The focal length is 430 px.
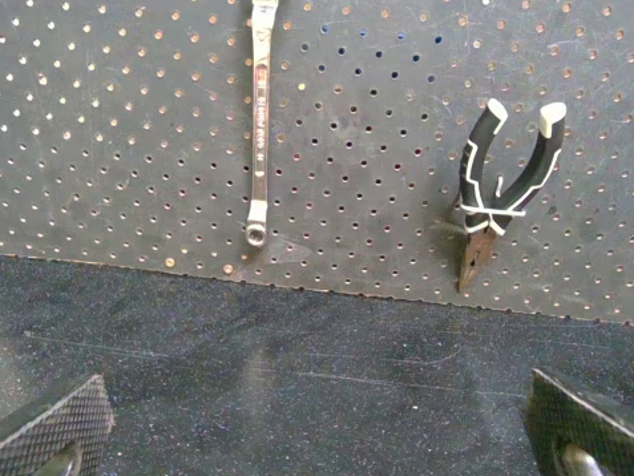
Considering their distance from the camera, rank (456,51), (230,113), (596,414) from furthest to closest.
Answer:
1. (230,113)
2. (456,51)
3. (596,414)

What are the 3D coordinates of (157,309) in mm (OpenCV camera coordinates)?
(-130, 58, 347)

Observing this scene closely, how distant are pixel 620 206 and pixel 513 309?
0.115 metres

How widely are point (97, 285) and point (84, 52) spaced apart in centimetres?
18.6

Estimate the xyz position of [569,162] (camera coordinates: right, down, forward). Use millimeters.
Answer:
(186, -55, 321)

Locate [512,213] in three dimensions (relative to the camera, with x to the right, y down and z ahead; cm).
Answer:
(13.7, -1.7, 30.4)

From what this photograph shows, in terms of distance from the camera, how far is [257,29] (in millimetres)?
281

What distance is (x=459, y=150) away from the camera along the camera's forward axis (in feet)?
1.065

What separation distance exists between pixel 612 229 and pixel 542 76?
137 mm

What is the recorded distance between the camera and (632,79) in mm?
293

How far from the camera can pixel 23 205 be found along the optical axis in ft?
1.200

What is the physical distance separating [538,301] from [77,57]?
1.370 ft

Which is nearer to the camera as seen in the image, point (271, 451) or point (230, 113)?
point (271, 451)

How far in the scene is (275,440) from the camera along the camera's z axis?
0.256 metres

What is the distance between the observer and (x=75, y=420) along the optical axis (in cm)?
8.7

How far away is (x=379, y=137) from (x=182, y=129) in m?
0.151

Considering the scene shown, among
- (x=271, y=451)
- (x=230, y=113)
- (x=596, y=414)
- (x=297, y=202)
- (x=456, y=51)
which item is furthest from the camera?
(x=297, y=202)

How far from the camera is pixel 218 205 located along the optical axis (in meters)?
0.356

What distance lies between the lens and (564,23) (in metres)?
0.282

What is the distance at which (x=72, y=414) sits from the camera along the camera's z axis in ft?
0.283

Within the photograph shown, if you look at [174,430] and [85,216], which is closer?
[174,430]

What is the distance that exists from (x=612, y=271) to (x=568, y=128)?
133 millimetres

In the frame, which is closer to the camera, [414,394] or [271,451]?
[271,451]
